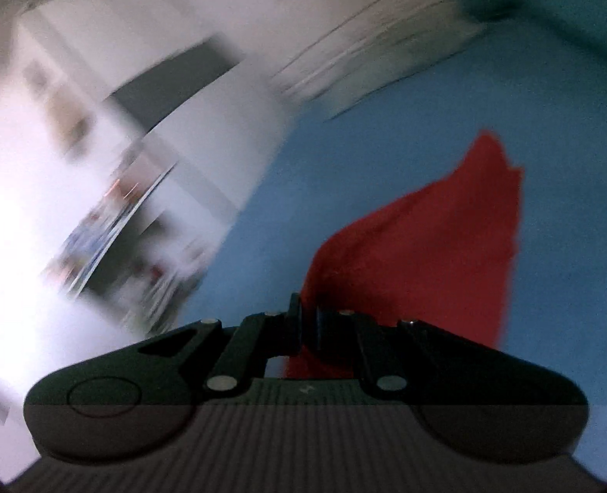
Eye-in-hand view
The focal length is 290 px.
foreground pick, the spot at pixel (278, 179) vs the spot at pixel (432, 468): The spot at pixel (432, 468)
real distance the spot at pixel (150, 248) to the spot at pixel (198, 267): 289 mm
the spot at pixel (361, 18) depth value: 925 mm
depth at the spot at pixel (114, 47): 828 mm
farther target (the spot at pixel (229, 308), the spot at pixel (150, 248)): The spot at pixel (150, 248)
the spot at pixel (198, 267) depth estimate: 1114 mm
